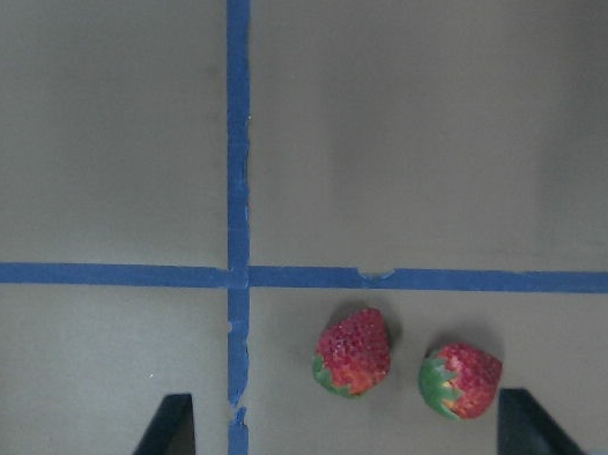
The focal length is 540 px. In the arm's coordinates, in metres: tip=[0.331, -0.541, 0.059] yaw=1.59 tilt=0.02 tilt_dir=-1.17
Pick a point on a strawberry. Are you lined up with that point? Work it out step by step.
Strawberry: at (353, 350)
Spot straight below the gripper: (335, 335)
Gap right in the picture ≈ 0.007 m
Gap up in the picture ≈ -0.004 m
Picture right, in the arm's axes = (cos(yaw), sin(yaw)) = (cos(1.59), sin(1.59)) = (-0.019, 1.000)
Picture up, in the arm's axes = (-sin(yaw), cos(yaw)) = (-1.000, -0.019)
Move = gap right * picture right + gap up * picture up = 0.007 * (-0.019, 1.000) + (-0.004) * (-1.000, -0.019) = (0.004, 0.007) m
Goal = tip + move = (0.331, -0.541) + (0.004, 0.007) = (0.335, -0.534) m
Length of the move = sqrt(0.004^2 + 0.007^2) = 0.008 m
Lined up (within 0.02 m)? 0.008 < 0.02, so yes
